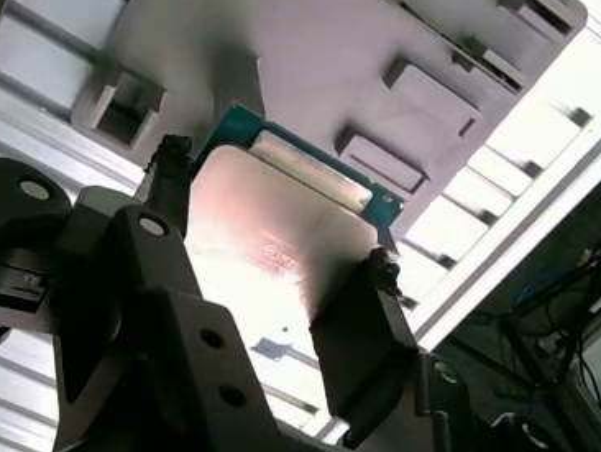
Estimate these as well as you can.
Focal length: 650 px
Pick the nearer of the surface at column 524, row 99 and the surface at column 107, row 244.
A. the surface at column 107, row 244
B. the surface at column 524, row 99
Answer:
A
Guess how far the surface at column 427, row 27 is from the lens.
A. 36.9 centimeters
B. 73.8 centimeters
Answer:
A
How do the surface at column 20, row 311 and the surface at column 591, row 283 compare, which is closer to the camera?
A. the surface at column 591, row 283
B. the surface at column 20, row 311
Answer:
B
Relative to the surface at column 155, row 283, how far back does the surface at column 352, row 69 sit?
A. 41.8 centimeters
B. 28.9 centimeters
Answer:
B
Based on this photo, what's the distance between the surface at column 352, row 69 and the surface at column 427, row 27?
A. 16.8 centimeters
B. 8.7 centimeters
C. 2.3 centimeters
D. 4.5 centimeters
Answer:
D
